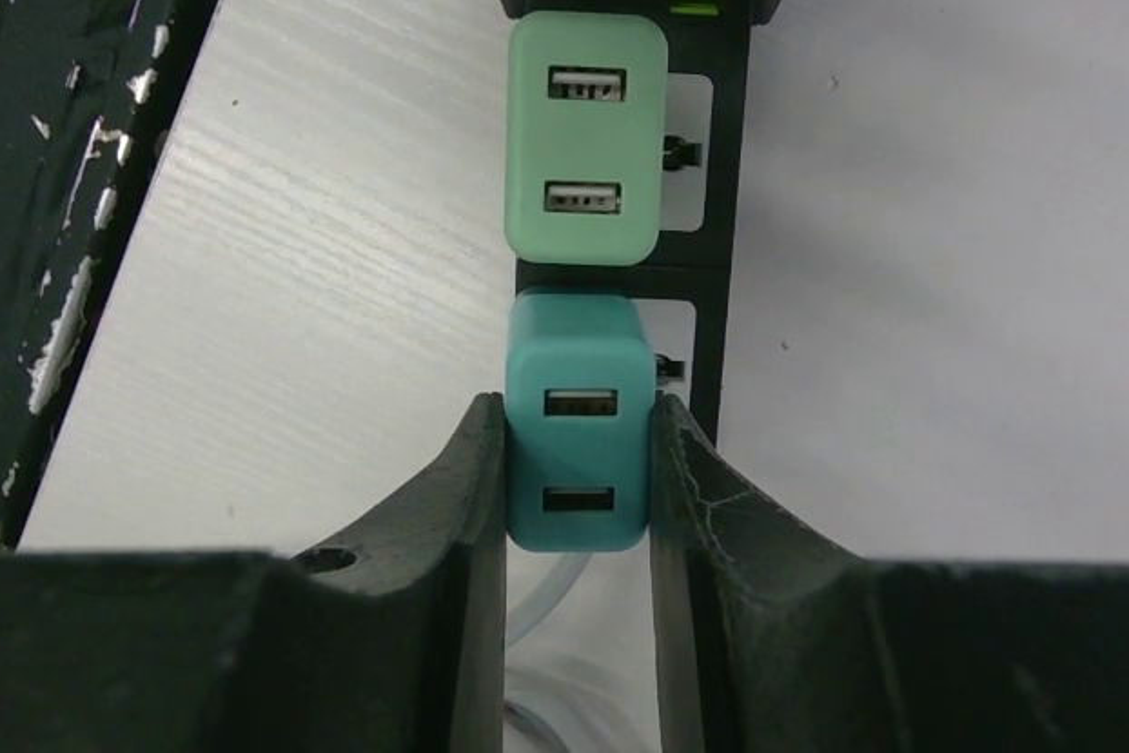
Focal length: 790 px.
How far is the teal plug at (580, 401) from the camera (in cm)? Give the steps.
Physical size ~ 4.6 cm
Edge pixels: (580, 294), (580, 552)
Size in the image = 552 - 294 = 258 px
Depth = focal length * physical size / size in the image = 790 * 4.6 / 258 = 14.1 cm
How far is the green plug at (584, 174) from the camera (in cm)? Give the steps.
Physical size ~ 4.0 cm
Edge pixels: (581, 263), (590, 13)
Size in the image = sqrt((590 - 581)**2 + (263 - 13)**2) = 250 px
Depth = focal length * physical size / size in the image = 790 * 4.0 / 250 = 12.6 cm
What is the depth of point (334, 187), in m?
0.206
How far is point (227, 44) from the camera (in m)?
0.200
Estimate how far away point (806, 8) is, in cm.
19.9
